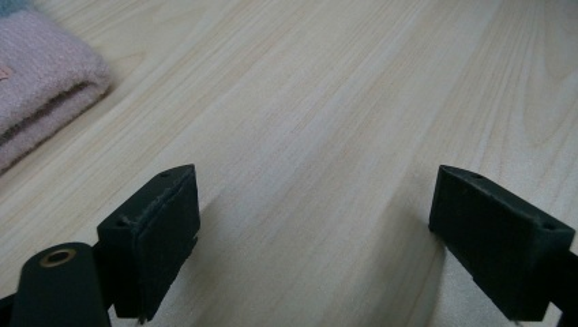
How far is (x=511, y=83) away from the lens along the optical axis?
0.13 meters

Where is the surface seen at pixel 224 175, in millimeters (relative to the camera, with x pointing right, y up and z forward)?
(-24, -5, 111)

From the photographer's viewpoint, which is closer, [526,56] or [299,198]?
[299,198]

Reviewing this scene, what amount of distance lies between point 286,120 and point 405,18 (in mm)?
91

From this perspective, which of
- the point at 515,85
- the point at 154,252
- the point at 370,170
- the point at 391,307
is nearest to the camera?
the point at 154,252

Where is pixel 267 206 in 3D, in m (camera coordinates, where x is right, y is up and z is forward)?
(-0.007, -0.015, 0.105)

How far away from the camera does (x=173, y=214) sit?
0.238 feet

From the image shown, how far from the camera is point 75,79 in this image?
113mm

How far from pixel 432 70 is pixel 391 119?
0.122 ft

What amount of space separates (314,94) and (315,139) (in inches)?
0.92

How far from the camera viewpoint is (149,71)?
13.6cm

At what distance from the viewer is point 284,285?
3.64 inches

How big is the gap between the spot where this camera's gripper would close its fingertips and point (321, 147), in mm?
13

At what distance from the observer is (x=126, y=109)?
12.5 centimetres

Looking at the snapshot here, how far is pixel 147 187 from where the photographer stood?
0.07 m

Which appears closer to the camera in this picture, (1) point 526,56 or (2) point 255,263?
(2) point 255,263

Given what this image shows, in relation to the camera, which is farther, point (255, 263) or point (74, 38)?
point (74, 38)

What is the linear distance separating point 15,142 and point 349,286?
5.06 inches

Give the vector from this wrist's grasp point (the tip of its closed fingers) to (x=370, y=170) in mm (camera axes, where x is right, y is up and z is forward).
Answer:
(20, 4, -1)

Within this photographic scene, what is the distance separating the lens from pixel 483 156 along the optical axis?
11.5cm

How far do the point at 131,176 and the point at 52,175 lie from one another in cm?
3.0

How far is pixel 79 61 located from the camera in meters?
0.12

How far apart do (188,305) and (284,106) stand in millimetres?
82

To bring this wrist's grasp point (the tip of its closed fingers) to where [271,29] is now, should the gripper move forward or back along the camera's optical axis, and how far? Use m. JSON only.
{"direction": "forward", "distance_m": 0.037}

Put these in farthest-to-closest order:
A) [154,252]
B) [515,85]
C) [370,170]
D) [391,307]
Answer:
[515,85], [370,170], [391,307], [154,252]

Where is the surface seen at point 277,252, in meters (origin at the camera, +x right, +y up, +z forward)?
(-0.003, -0.030, 0.097)

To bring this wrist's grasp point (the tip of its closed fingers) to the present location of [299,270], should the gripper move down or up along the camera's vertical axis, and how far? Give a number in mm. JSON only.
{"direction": "down", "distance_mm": 28}
